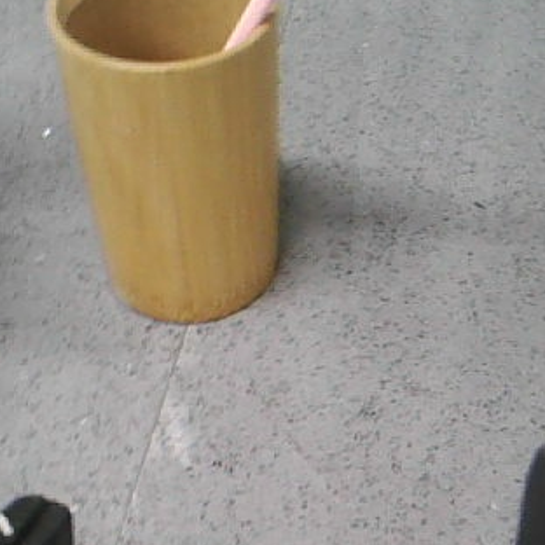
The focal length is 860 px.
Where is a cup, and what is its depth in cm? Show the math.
Position in the image: (177, 121)
Edge pixels: (81, 155), (276, 109)
Apparent size = sqrt((276 - 81)**2 + (155 - 109)**2) = 200 px
Real size ~ 7.5 cm
Depth = focal length * real size / apparent size = 860 * 7.5 / 200 = 32.2 cm
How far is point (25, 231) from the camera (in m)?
0.419
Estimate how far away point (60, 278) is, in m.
0.399
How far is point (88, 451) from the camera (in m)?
0.339
